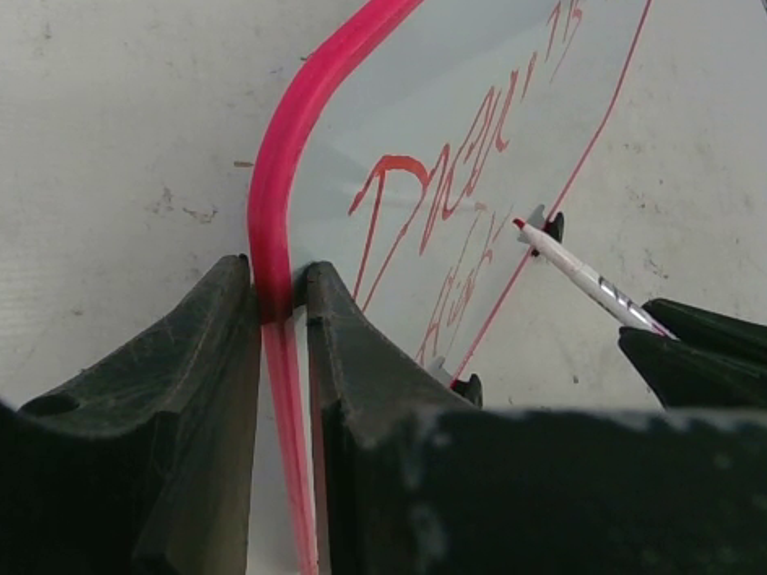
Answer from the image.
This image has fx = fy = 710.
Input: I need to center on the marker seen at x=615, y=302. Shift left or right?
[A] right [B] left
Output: [A] right
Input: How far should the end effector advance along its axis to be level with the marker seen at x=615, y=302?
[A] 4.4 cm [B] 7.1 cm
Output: [B] 7.1 cm
